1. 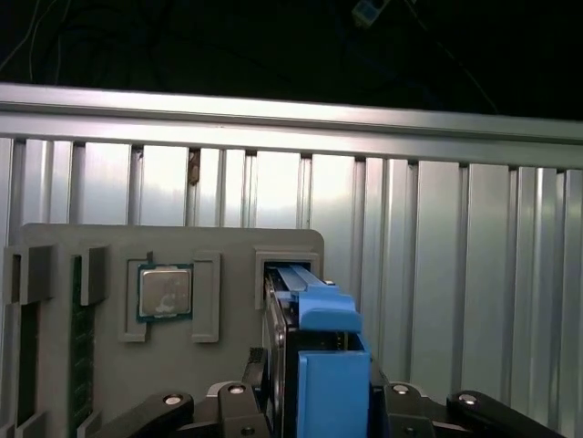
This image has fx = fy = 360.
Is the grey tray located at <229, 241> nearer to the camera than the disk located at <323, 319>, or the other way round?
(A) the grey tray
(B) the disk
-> B
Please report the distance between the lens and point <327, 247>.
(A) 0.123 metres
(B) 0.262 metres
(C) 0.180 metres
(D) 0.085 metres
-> B
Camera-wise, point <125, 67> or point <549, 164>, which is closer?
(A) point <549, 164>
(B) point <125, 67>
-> A
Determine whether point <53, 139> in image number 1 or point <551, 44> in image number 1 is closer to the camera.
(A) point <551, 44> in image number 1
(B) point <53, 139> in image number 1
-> B
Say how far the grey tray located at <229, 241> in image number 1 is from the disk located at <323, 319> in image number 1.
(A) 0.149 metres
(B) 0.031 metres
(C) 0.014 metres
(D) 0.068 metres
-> A
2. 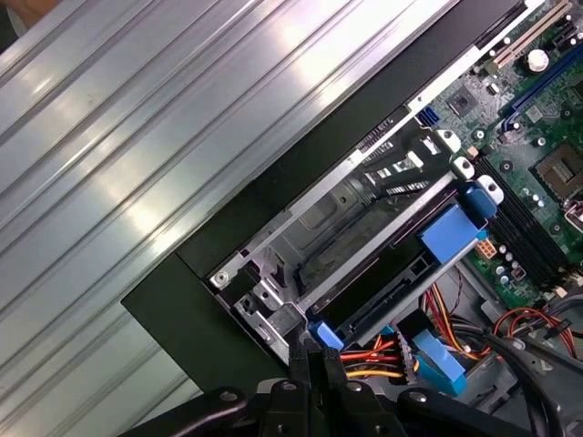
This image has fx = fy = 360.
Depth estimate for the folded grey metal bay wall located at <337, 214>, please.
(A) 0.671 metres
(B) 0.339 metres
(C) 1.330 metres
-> B
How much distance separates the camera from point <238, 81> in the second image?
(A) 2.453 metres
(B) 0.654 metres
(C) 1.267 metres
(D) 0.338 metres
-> D
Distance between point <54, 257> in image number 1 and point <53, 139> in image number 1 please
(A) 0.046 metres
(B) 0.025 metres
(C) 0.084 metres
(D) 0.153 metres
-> C
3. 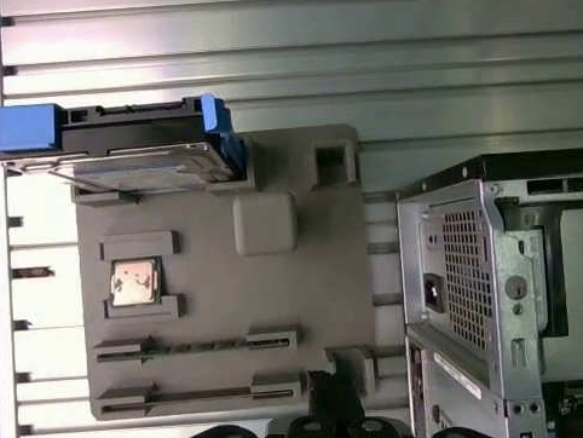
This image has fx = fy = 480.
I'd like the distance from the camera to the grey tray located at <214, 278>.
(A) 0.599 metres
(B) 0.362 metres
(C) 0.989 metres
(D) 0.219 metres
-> B
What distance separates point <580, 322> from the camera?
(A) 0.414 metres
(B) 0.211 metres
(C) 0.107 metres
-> B
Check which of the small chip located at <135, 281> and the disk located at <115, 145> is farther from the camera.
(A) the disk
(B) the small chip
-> B
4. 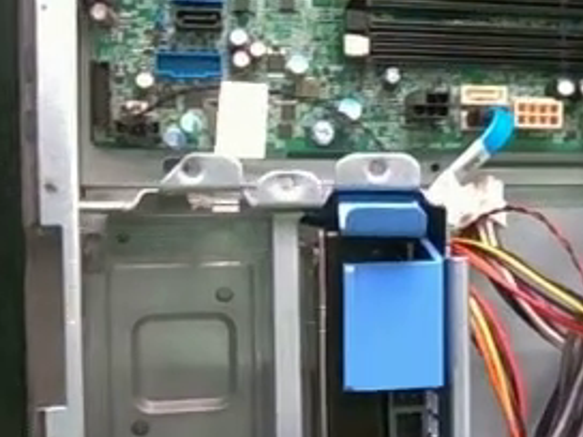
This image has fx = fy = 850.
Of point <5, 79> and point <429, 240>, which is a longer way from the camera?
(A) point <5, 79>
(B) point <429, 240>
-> B
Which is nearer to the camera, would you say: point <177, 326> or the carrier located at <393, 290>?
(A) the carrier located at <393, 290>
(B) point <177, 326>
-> A
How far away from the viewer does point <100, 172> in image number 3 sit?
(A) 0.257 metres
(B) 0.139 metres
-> A
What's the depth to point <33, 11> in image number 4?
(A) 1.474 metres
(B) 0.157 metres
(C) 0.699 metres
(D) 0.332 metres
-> B
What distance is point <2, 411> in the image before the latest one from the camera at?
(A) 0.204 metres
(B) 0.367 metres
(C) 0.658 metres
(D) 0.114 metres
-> B
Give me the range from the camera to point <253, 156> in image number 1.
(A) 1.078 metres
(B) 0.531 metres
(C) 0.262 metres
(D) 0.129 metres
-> C
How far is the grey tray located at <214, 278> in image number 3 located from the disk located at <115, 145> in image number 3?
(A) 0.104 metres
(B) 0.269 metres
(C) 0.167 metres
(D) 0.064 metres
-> C
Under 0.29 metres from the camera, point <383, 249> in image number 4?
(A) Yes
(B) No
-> A
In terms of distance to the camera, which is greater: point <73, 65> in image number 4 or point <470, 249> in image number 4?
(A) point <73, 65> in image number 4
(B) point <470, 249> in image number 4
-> B
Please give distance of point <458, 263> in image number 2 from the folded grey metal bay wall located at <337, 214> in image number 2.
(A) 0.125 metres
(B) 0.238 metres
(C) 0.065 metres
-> A
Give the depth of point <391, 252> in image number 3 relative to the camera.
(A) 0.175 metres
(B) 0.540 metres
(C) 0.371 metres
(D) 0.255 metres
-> C
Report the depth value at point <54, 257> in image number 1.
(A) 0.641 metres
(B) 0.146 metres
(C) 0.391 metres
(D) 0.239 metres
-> D
